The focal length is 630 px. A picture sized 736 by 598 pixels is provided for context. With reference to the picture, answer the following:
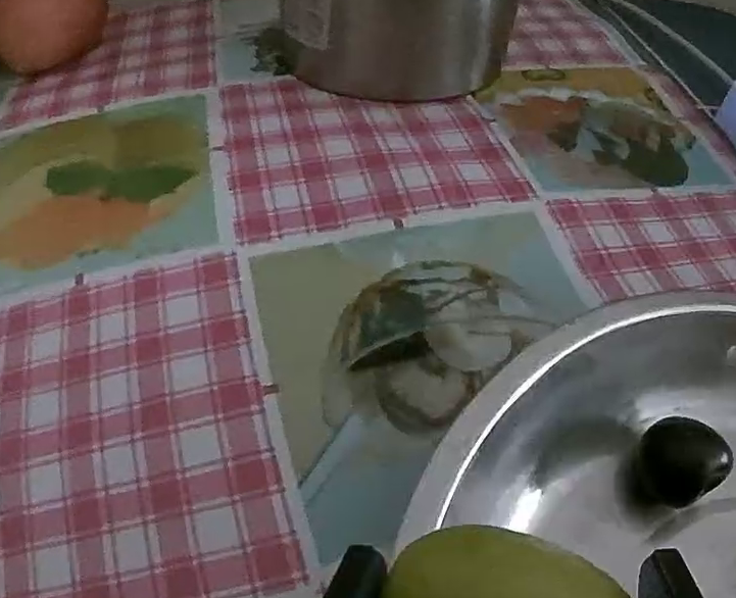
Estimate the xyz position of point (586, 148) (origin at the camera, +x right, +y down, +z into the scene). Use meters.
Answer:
(0.100, -0.074, 0.280)

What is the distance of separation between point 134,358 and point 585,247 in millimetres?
172

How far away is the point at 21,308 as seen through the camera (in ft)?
0.69

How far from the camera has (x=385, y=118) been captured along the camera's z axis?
0.29 m

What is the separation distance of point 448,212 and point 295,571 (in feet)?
0.48

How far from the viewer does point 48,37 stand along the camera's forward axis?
0.30 meters

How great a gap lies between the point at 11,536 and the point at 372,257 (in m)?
0.15

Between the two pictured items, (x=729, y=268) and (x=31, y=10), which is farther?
(x=31, y=10)

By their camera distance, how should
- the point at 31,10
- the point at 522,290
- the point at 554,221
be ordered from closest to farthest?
the point at 522,290 < the point at 554,221 < the point at 31,10

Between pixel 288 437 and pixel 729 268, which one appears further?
pixel 729 268

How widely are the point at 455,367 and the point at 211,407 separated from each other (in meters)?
0.08

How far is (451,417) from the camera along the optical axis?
0.611 ft

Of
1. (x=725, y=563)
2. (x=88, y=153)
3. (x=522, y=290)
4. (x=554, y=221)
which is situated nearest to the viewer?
(x=725, y=563)

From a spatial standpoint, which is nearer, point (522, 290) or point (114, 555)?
point (114, 555)

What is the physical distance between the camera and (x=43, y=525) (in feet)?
0.52

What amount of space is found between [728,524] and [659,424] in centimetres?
4.1

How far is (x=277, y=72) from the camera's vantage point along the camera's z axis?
316 mm

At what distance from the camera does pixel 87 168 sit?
25.7 centimetres

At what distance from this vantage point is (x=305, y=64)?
30.2 cm

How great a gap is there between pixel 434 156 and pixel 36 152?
0.19 m

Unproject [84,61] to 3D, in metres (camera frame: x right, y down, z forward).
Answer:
(-0.174, -0.144, 0.329)

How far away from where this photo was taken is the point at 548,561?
0.09 meters

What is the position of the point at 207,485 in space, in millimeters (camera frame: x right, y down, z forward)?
(-47, 51, 170)
